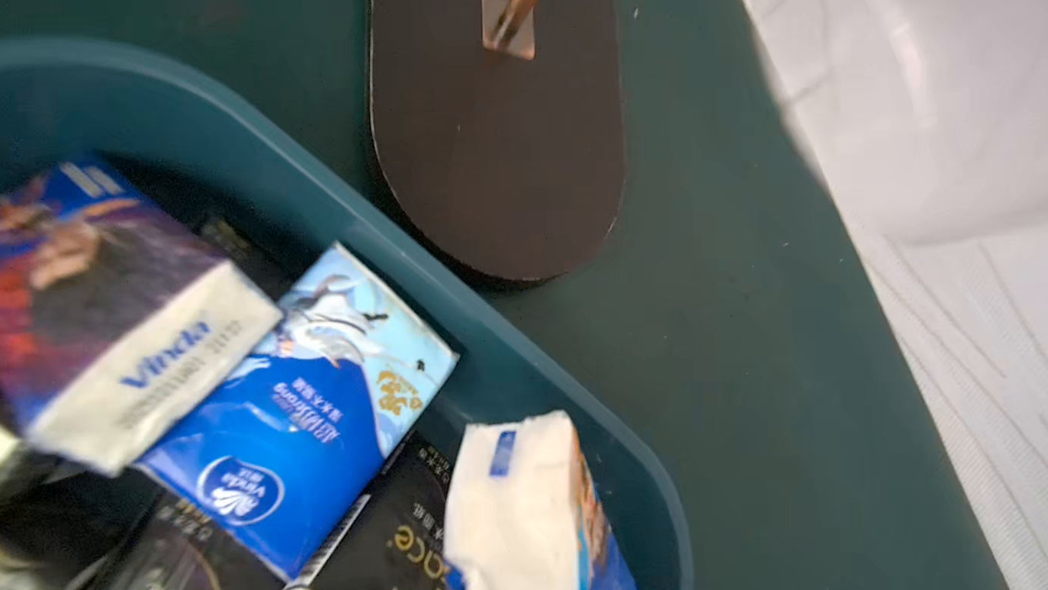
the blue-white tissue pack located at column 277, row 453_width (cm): 4.5
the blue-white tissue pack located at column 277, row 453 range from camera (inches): 5.2
